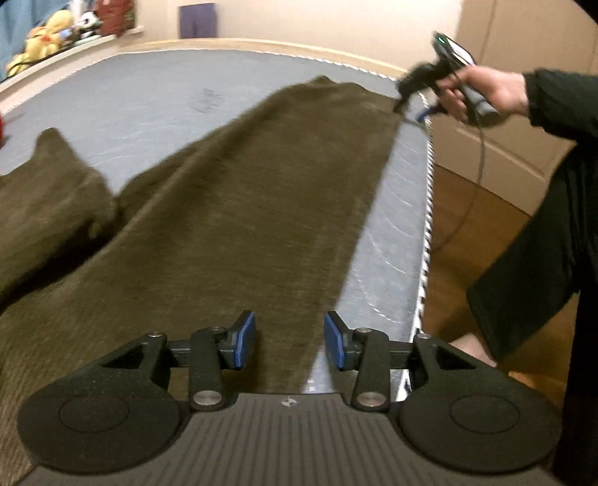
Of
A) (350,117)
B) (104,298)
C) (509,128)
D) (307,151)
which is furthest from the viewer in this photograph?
(509,128)

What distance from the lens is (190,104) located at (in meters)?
0.459

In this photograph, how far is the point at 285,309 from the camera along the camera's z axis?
0.192 m

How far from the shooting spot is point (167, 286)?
0.194 meters

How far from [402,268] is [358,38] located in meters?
1.279

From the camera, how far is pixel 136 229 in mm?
207

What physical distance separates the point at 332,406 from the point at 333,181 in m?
0.265

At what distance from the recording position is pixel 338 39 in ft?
3.323

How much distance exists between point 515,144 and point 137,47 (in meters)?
2.024

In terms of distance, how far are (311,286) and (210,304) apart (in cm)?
7.5

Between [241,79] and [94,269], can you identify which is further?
[241,79]

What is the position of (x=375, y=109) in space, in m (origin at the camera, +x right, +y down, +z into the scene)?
(0.161, -0.275, 0.456)

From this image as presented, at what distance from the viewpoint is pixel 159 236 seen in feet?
0.700

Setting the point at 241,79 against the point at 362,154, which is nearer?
the point at 362,154

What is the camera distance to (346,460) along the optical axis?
4.2 centimetres

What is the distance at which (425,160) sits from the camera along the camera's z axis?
1.220 ft

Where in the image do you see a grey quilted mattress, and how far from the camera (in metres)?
[142, 97], 0.501 metres

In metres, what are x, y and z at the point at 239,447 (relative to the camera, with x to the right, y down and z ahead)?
(-0.010, 0.038, 0.046)
